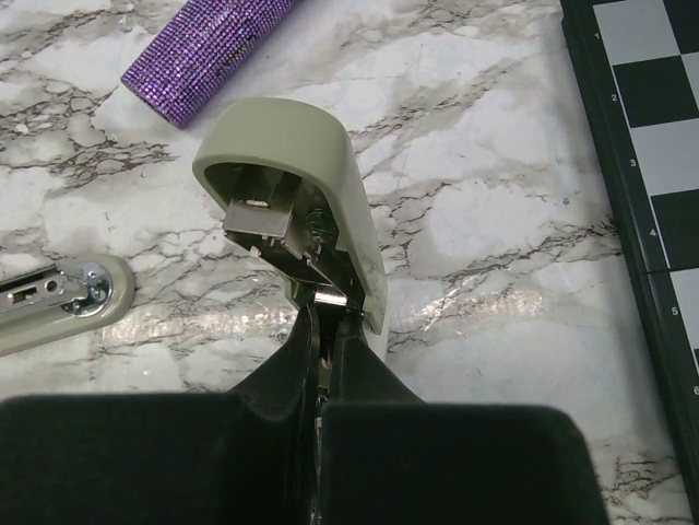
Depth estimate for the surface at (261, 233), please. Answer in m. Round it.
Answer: ~0.09 m
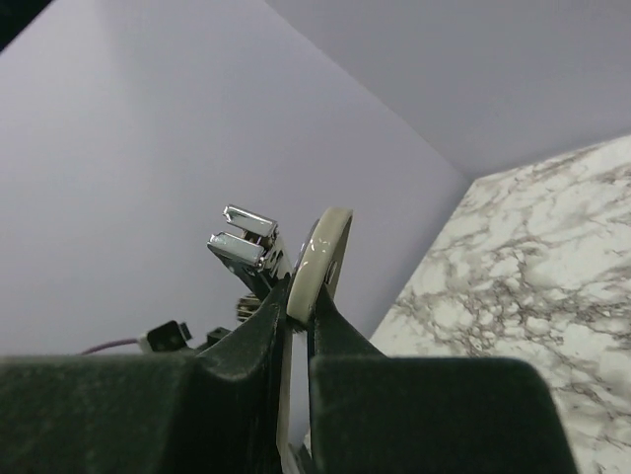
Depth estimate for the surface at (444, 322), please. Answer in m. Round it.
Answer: ~0.66 m
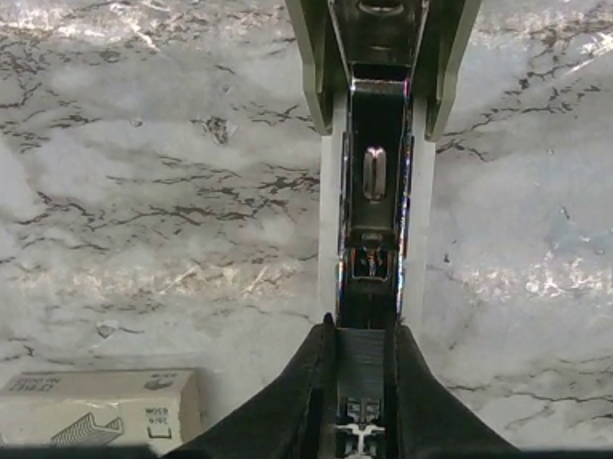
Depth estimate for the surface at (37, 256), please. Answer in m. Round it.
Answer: ~0.19 m
